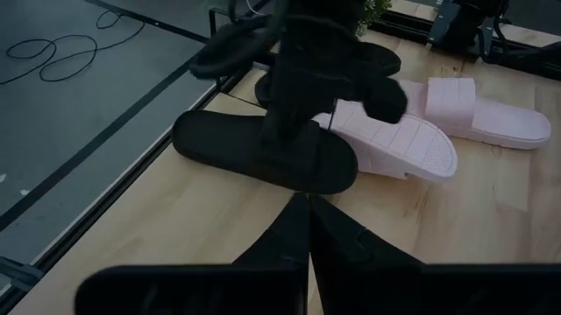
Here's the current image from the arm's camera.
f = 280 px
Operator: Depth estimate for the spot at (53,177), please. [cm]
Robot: 142.6 cm
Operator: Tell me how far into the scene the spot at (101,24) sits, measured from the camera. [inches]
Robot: 90.3 in
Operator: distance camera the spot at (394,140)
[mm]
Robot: 402 mm
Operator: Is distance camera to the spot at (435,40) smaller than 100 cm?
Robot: yes
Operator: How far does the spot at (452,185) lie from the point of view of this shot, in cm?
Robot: 43.3 cm
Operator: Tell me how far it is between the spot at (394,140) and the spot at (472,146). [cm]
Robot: 18.2 cm
